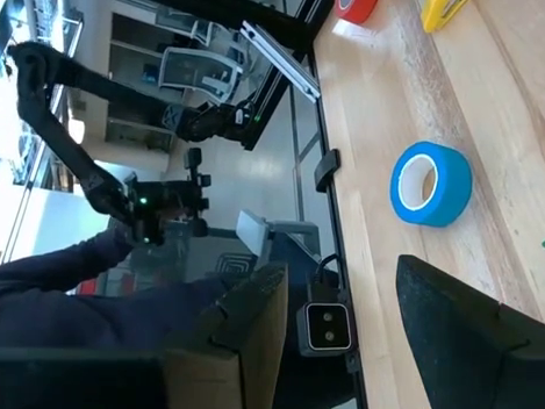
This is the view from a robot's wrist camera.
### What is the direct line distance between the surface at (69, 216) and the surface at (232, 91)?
around 2126 millimetres

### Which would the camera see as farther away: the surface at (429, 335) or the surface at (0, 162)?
the surface at (0, 162)

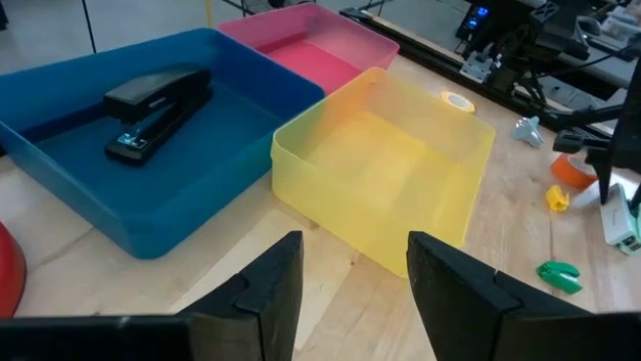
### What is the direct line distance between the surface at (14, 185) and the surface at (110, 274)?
around 121 millimetres

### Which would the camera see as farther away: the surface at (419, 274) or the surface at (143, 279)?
the surface at (143, 279)

